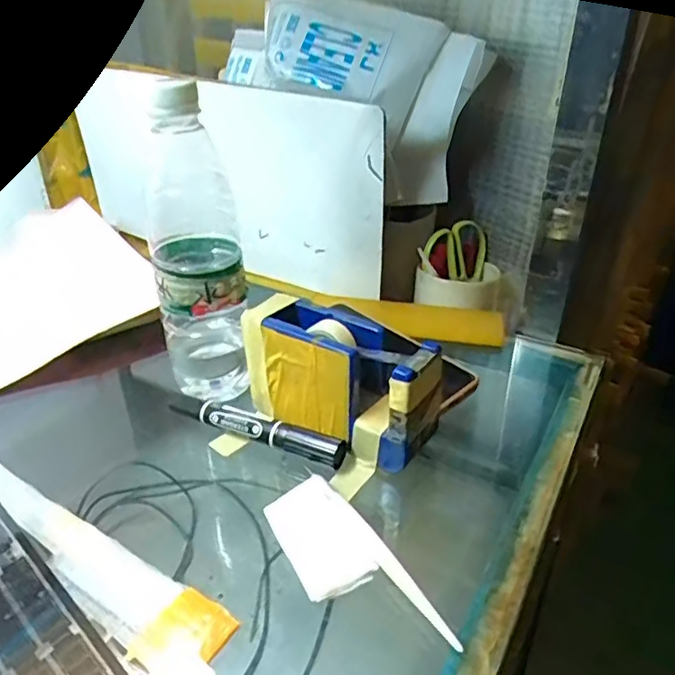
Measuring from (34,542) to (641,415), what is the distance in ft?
4.566

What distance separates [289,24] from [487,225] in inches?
10.86

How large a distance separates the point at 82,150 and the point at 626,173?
0.661 m

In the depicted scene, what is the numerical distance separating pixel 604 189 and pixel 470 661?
64.0cm

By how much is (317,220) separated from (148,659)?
41.5cm

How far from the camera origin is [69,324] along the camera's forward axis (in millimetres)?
515

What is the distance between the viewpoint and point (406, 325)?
56.4cm

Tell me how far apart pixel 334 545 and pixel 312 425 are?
0.097 metres

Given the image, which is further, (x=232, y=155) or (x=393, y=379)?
(x=232, y=155)

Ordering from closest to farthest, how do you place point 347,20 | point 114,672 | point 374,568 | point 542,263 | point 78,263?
point 114,672 → point 374,568 → point 347,20 → point 78,263 → point 542,263

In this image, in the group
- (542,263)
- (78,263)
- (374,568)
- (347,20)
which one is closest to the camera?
(374,568)

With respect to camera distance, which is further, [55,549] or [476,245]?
[476,245]

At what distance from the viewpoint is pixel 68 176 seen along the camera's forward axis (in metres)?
0.749

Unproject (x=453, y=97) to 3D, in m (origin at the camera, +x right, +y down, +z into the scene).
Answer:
(0.105, -0.217, 0.525)

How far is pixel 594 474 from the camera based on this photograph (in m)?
1.443

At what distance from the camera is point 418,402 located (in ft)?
1.155

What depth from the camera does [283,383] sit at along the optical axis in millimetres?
402

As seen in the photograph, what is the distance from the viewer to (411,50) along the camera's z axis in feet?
1.719

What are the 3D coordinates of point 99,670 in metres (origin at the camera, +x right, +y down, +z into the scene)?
(-0.108, 0.151, 0.262)

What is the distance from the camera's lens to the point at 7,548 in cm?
32.3

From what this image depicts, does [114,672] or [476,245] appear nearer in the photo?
[114,672]

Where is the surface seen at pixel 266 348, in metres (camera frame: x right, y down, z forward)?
(-0.049, 0.008, 0.397)

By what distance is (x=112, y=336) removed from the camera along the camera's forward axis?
0.524 m
